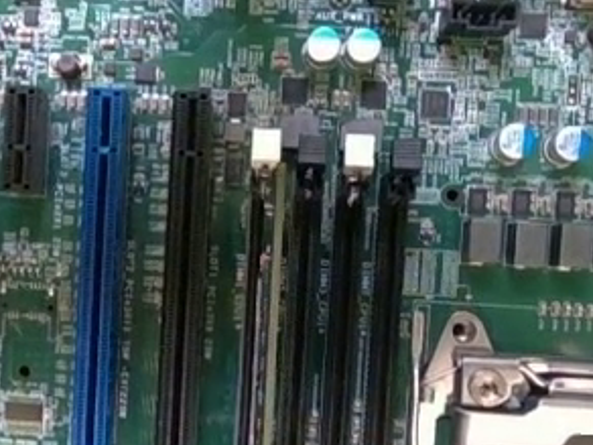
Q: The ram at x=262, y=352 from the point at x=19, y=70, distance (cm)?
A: around 9.2 centimetres
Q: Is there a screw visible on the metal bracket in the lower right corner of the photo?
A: Yes, a screw is visible on the metal bracket.
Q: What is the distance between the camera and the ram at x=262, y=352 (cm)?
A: around 19.0 centimetres
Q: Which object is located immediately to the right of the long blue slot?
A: A long black expansion slot is located immediately to the right of the blue slot.
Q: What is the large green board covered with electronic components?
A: A computer motherboard
